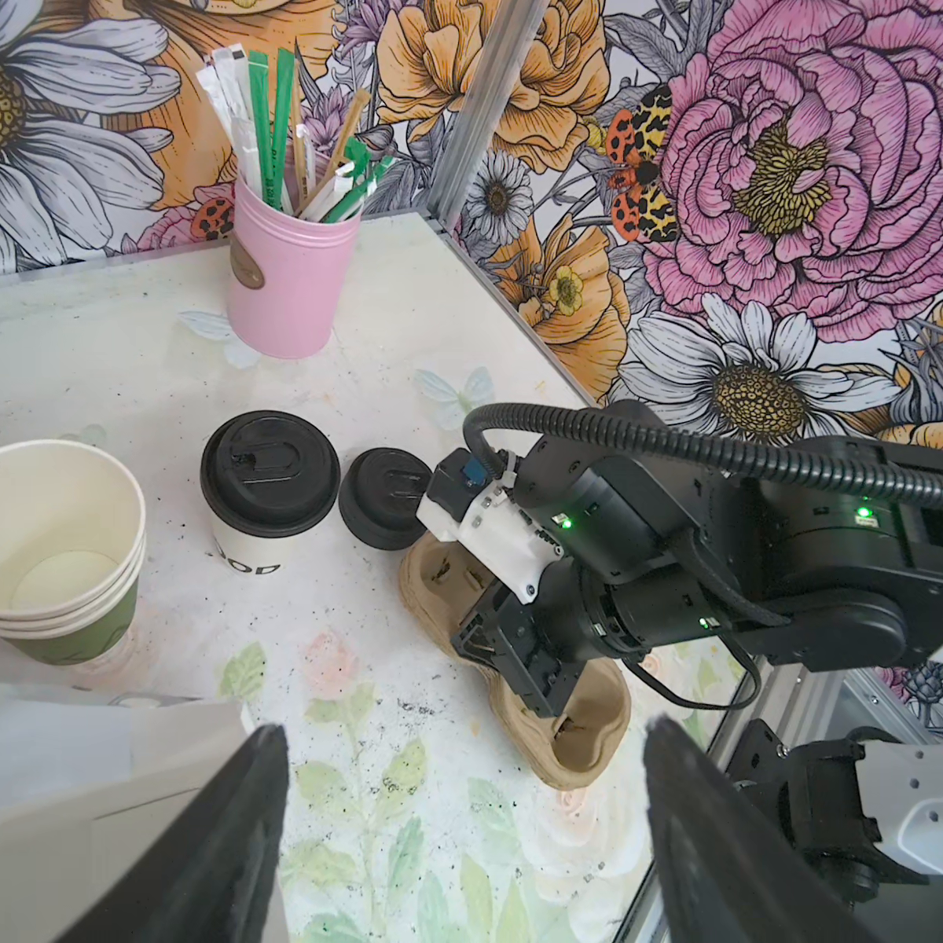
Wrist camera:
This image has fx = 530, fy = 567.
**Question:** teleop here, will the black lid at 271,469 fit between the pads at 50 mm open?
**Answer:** No.

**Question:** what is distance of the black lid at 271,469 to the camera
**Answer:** Around 13.6 in.

